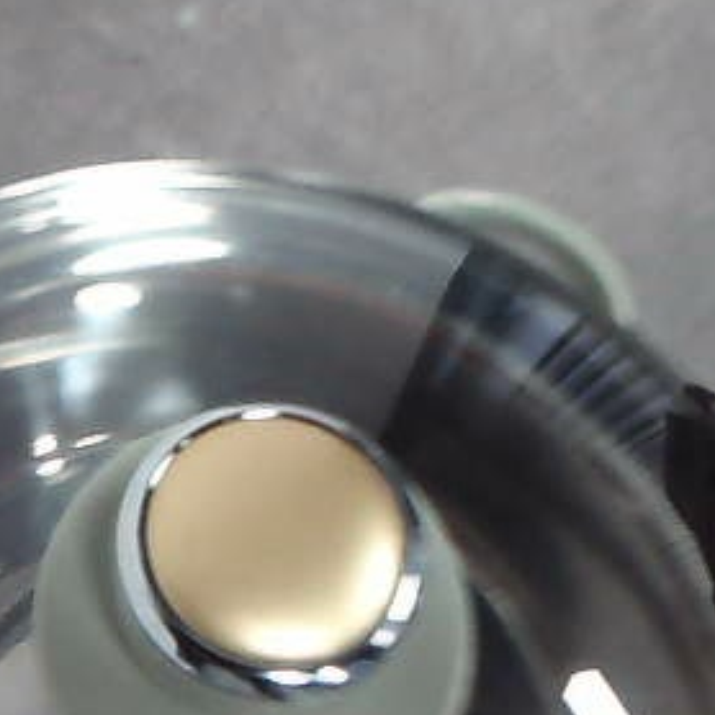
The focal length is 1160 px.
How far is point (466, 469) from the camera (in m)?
0.288
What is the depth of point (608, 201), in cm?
49.2
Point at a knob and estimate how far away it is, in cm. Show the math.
Location: (268, 541)
Opposite edges: (34, 606), (469, 606)
Size in the image = 469 − 34 = 435 px
Physical size ≈ 7.0 cm
Distance = focal length × physical size ÷ size in the image = 1160 × 7.0 ÷ 435 = 18.7 cm
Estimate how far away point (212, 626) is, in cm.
16.5
